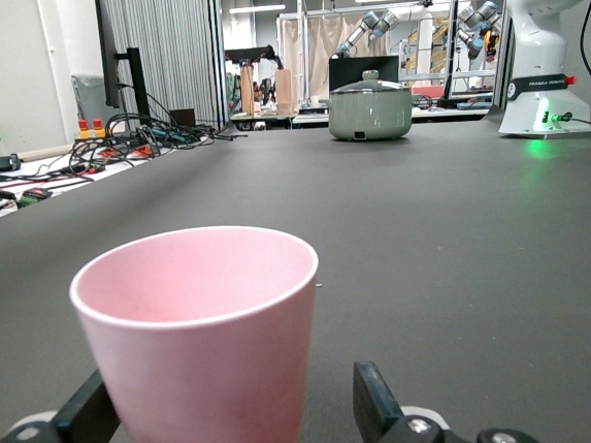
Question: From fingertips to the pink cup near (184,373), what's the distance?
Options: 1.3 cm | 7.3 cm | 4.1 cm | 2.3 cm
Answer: 7.3 cm

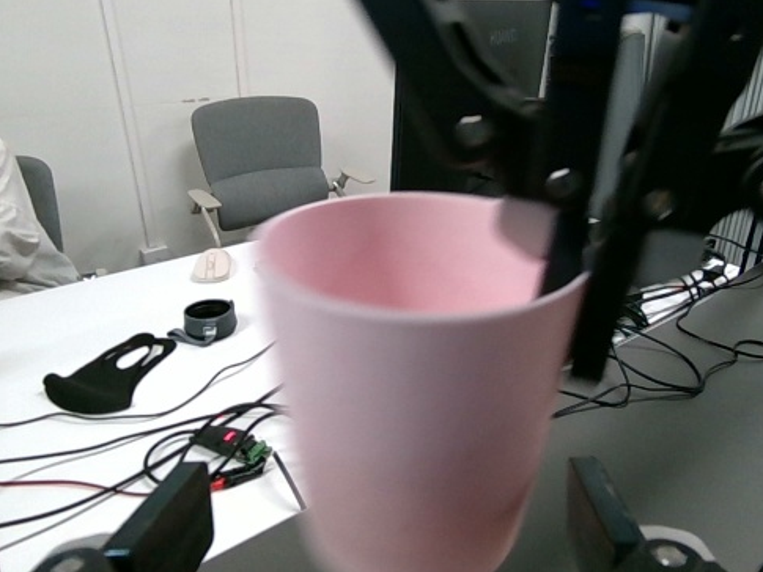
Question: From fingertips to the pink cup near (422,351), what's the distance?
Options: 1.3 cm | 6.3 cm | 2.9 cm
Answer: 6.3 cm

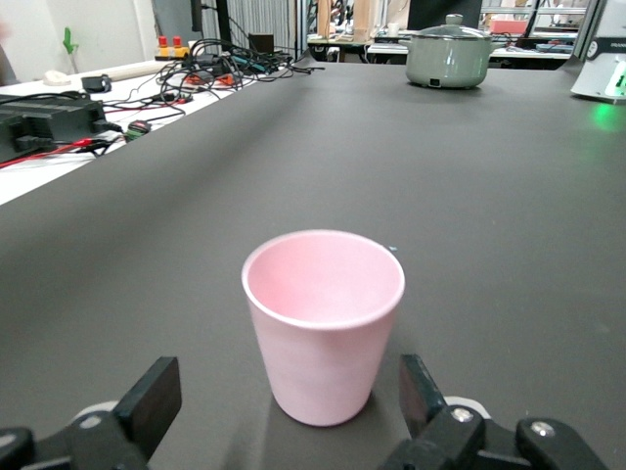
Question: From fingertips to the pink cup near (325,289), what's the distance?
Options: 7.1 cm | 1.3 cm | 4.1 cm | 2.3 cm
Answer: 7.1 cm

